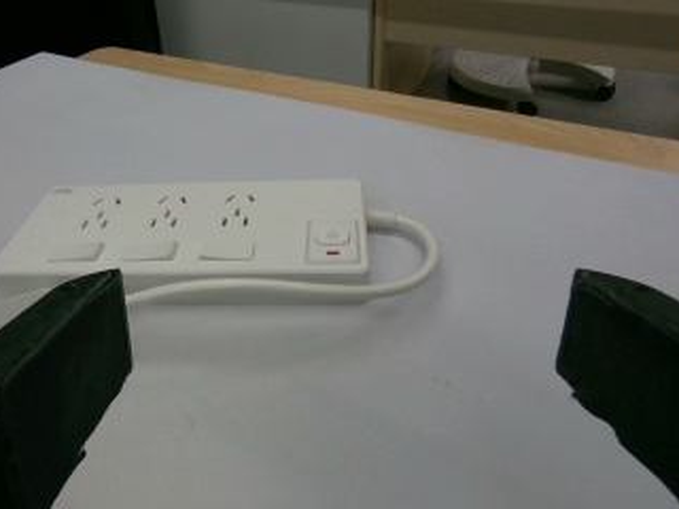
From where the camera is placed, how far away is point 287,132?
39.8cm

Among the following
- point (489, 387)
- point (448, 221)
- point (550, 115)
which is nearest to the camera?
point (489, 387)

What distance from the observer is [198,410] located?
205 millimetres

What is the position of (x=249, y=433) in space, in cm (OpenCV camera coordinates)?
(-3.9, 7.8, 19.8)

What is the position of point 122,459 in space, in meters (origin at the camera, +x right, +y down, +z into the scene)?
(-0.093, 0.087, 0.188)

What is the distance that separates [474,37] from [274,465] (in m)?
1.396

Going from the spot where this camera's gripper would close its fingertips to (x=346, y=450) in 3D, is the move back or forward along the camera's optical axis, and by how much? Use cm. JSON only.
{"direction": "forward", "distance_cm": 8.0}

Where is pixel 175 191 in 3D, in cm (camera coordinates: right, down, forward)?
(-10.7, -4.1, 29.3)

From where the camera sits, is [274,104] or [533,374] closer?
[533,374]

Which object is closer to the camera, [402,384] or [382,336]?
[402,384]

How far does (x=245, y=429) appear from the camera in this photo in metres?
0.200

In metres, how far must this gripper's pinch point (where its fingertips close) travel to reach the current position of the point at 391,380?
0.120

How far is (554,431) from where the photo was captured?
20.1cm

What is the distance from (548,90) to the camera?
187.9 cm

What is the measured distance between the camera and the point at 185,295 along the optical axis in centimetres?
24.6

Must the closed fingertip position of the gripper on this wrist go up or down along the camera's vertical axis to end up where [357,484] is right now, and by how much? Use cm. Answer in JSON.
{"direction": "down", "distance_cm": 8.5}

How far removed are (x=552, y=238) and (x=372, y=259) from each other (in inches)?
4.39

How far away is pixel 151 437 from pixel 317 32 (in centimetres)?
149.3

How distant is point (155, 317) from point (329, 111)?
0.855ft

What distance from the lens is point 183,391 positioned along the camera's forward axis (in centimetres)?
21.3

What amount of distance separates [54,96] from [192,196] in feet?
1.031

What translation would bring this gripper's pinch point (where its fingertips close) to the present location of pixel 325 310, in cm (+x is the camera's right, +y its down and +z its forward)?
(-0.7, 2.4, 13.7)

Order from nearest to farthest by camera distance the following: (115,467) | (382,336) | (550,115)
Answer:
(115,467)
(382,336)
(550,115)

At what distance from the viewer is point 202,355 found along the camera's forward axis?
22.8cm

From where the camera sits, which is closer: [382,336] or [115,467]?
[115,467]

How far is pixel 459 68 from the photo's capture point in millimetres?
1770

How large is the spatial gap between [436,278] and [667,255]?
5.32 inches
